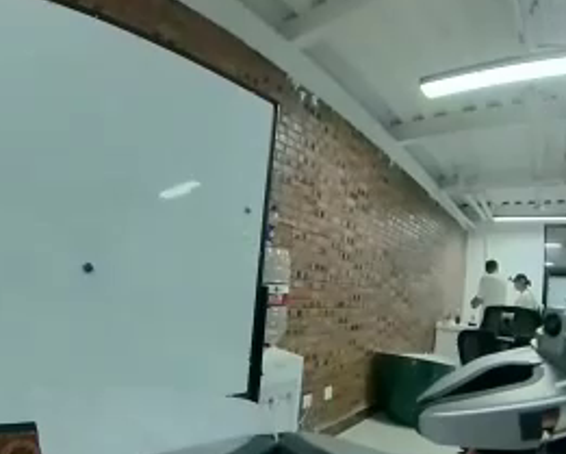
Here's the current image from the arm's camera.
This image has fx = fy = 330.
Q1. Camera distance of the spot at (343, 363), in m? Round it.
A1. About 2.25 metres

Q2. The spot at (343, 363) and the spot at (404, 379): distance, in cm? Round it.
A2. About 66 centimetres

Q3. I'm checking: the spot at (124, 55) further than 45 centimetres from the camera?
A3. Yes

